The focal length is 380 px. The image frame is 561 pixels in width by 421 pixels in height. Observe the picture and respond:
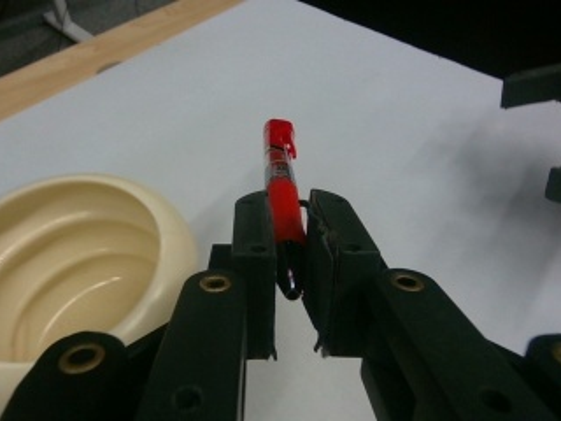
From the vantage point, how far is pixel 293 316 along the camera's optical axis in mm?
239

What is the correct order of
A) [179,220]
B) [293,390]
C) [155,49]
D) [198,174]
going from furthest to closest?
[155,49], [198,174], [293,390], [179,220]

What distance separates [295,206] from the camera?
0.346ft

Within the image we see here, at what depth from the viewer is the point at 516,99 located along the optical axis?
29.1cm

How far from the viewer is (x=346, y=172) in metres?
0.321

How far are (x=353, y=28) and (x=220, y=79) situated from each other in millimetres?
196

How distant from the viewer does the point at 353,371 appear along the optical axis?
224mm

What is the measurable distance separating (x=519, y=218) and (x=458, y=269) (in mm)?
80

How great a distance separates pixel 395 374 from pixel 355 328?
0.016m

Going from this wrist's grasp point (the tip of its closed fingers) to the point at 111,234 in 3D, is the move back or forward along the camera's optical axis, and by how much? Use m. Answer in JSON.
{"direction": "forward", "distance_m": 0.077}

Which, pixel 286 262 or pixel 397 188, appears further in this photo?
pixel 397 188

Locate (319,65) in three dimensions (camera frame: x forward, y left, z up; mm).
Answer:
(417, -42, 157)

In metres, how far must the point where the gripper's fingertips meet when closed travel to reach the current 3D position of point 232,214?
0.173

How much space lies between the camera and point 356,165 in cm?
32.7

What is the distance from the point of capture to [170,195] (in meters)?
0.287

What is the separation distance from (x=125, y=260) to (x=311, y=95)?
0.251 m

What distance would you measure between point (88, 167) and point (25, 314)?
0.477 feet

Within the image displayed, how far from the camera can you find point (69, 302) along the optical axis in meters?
0.213

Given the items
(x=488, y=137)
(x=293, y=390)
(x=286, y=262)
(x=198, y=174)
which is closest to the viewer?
(x=286, y=262)

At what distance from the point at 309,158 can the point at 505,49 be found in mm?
603

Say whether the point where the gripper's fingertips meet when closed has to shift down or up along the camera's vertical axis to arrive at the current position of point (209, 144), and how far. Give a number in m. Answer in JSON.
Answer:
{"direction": "up", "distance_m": 0.064}

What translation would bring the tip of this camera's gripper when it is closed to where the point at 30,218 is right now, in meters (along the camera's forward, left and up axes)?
(0.050, 0.114, 0.004)

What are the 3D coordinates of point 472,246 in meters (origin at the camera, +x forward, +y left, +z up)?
(0.289, -0.140, -0.026)

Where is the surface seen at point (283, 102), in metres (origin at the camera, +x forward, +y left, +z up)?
(0.371, -0.002, 0.105)

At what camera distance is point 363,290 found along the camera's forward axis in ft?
0.262

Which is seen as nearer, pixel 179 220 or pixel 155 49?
pixel 179 220

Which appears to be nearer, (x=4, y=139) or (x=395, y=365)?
(x=395, y=365)
